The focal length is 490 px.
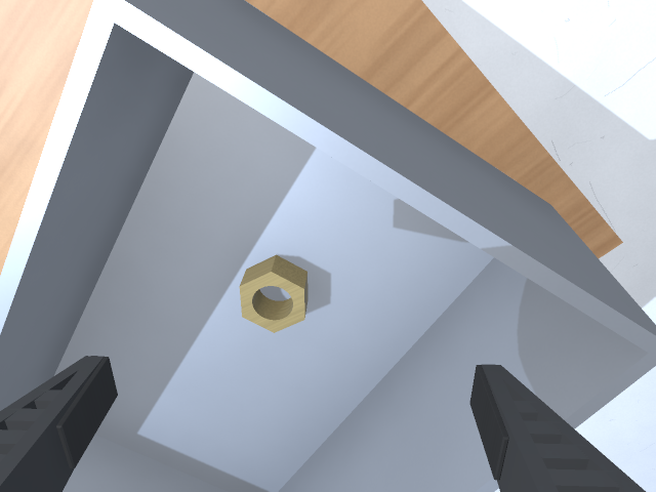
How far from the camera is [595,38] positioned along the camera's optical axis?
0.524 feet

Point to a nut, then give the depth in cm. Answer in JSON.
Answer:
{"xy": [267, 306], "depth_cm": 20.6}

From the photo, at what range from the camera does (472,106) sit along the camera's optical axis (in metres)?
0.171

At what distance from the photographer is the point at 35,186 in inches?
4.03

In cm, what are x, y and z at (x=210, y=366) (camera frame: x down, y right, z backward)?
(5.7, -5.5, -23.1)

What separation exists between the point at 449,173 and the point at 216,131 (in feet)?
0.301

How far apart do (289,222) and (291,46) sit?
0.234 ft

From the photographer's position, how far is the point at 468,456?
15.0 centimetres

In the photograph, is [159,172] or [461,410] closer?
[461,410]

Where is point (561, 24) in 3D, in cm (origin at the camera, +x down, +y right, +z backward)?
(-7.2, 7.5, -15.8)

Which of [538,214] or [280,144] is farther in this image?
[280,144]

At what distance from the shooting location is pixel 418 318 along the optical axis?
21.1 cm

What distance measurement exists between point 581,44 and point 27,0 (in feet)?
0.604

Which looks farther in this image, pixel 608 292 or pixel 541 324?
pixel 541 324

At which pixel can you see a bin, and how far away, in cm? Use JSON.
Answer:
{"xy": [247, 192], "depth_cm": 18.8}

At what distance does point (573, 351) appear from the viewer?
0.440 feet

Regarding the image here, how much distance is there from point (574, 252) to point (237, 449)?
0.649 feet

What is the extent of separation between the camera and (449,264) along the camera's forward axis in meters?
0.198

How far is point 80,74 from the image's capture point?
91 millimetres
